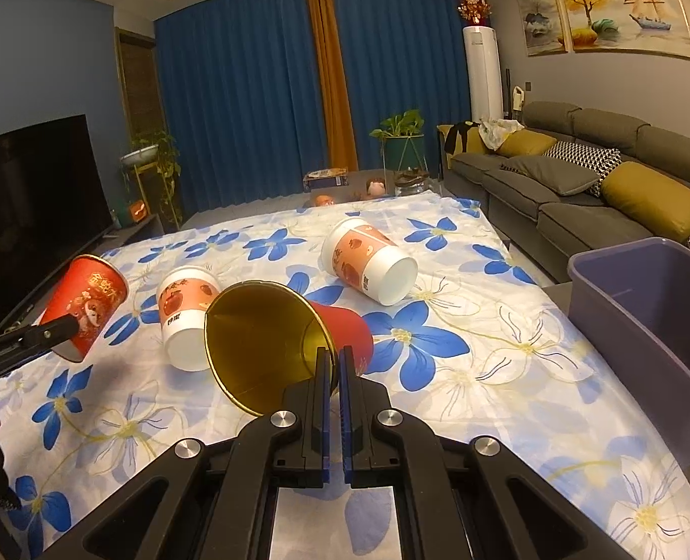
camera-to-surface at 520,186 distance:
1486mm
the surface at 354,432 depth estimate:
77mm
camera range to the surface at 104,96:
1570mm
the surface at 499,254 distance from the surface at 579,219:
1109mm
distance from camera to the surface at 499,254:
364mm
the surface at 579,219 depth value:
1060mm
